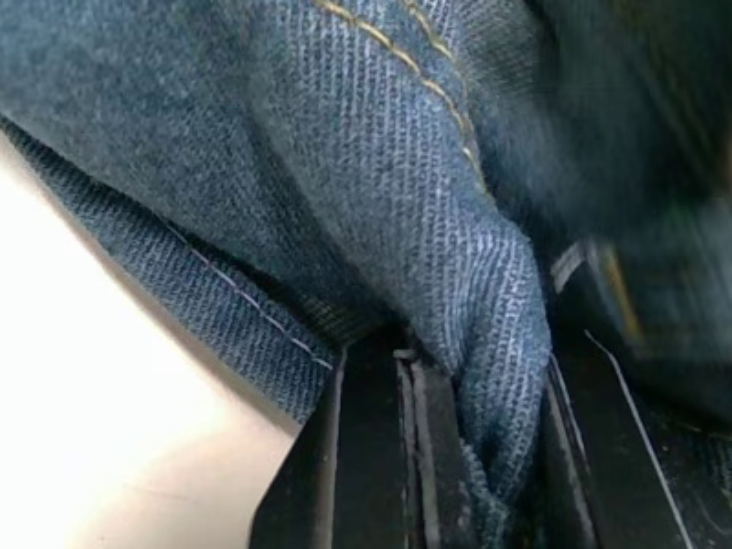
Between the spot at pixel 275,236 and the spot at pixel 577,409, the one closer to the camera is the spot at pixel 577,409.
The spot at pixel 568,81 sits 0.082 m from the camera.
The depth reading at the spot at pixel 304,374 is 0.097 m.
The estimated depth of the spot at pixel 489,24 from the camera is 0.084 m.
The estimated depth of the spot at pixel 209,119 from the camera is 0.080 m.
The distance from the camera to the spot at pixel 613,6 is 0.074 m.
